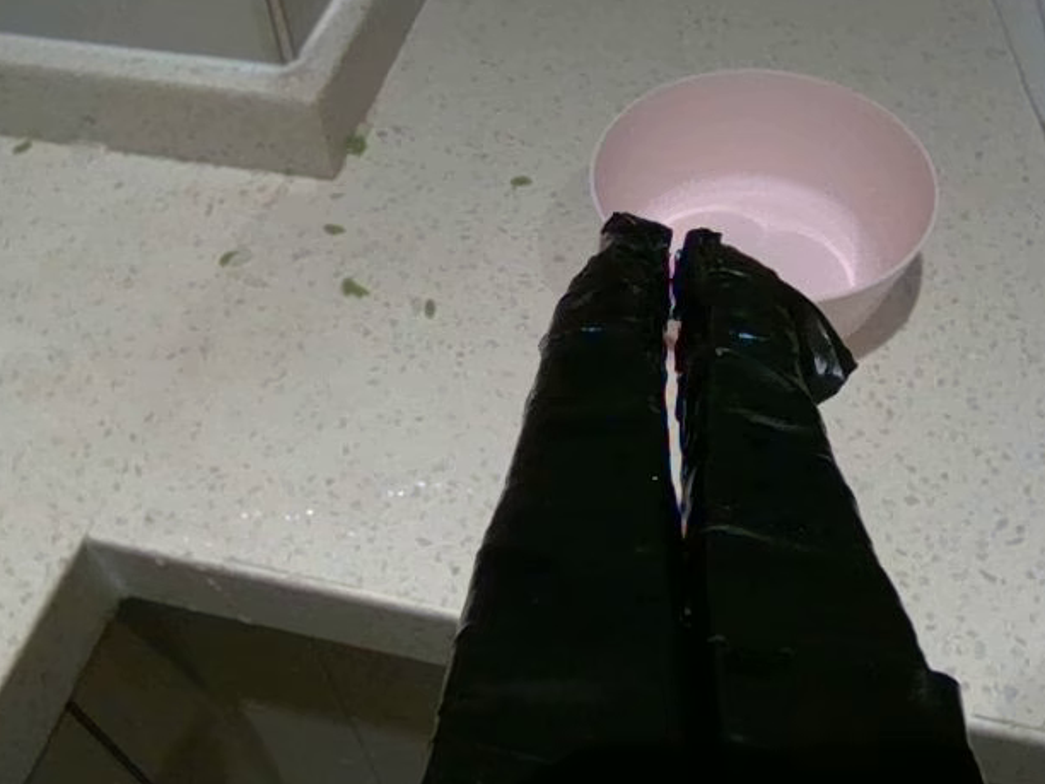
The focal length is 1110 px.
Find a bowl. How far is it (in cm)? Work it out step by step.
Location: (760, 156)
Opposite edges: (628, 107), (919, 247)
Apparent span = √((919 - 628)² + (247 - 107)²) = 323 px
Actual span ≈ 12.4 cm
Distance from the camera = focal length · actual span / apparent span = 1110 · 12.4 / 323 = 42.6 cm
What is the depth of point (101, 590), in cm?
36.1
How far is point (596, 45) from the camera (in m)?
0.495
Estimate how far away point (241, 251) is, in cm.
42.3
